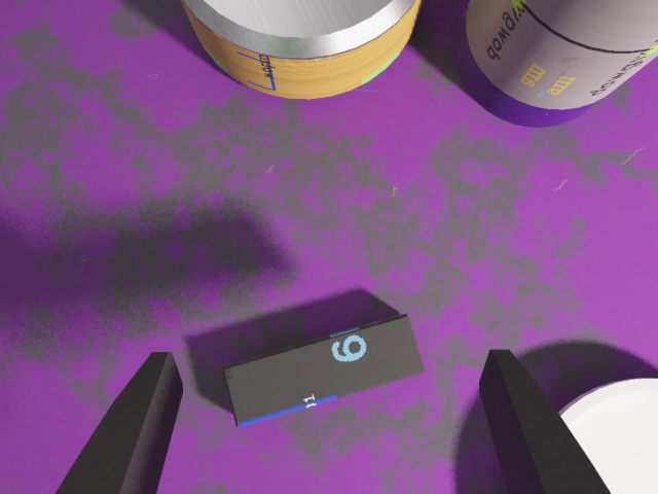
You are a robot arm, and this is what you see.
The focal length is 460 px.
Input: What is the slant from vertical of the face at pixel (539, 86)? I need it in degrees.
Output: 0
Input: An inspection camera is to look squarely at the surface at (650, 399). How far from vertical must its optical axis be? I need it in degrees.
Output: 41
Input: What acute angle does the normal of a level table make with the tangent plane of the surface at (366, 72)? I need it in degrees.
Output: 0
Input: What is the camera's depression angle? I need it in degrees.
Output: 82
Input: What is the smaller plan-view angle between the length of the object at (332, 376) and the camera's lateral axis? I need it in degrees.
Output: 16
